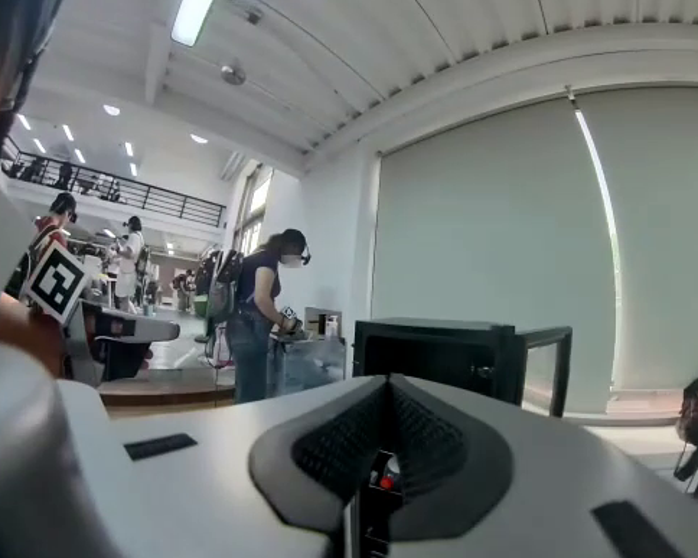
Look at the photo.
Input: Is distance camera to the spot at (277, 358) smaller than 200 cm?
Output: yes
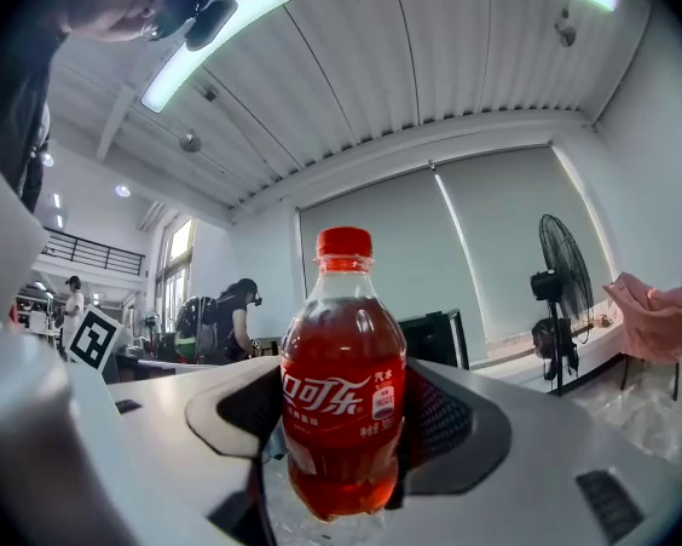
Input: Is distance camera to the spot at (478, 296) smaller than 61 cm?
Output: no
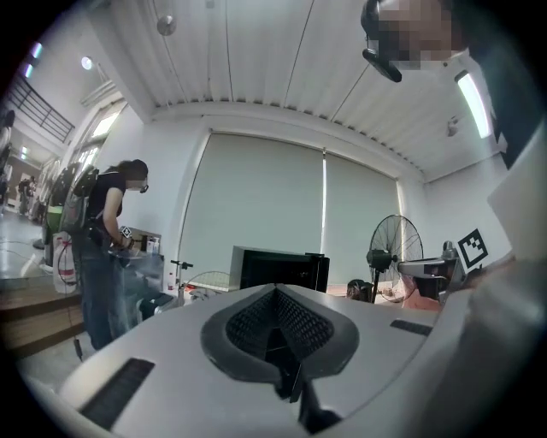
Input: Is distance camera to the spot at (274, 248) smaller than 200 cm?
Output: yes
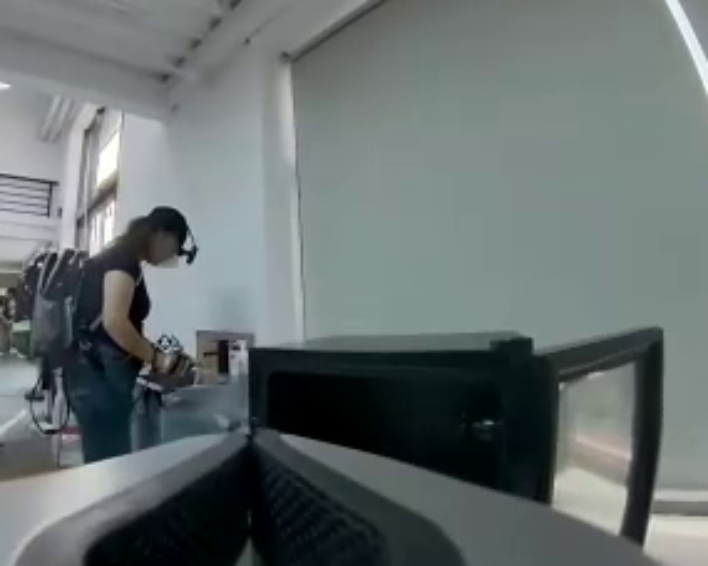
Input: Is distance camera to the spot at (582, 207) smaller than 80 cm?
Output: no
